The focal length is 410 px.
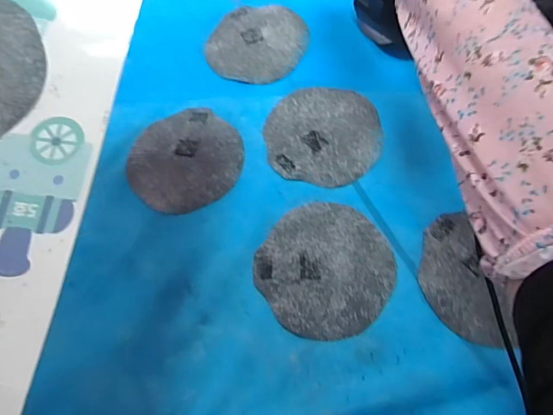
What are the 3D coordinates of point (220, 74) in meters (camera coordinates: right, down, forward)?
(-0.079, -0.188, 0.578)

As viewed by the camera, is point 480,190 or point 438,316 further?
point 438,316

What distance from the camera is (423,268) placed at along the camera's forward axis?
0.442 m

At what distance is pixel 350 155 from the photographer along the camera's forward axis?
0.507 meters

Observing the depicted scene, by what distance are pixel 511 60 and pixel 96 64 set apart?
1.000 feet

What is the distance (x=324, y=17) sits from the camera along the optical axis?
0.599 m

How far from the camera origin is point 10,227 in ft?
0.992

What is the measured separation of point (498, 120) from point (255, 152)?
0.316 meters

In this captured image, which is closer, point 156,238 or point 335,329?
point 335,329

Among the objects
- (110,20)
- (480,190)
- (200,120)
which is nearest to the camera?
(480,190)

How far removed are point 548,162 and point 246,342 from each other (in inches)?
12.58

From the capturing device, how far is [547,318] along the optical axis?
0.682ft

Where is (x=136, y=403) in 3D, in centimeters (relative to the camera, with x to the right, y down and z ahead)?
(-14.1, 19.7, 41.3)

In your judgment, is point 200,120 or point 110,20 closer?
point 110,20

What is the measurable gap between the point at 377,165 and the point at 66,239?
13.73 inches

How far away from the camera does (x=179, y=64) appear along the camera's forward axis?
585mm

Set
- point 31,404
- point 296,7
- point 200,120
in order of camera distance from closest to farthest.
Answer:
1. point 31,404
2. point 200,120
3. point 296,7

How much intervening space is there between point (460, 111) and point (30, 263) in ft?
1.034

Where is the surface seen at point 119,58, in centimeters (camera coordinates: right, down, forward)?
(-13.1, -12.4, 34.2)

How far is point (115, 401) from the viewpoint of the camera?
0.414 metres

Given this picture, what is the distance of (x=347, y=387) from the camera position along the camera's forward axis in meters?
0.398

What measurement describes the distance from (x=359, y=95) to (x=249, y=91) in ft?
0.486

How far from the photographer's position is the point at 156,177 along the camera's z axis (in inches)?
20.43
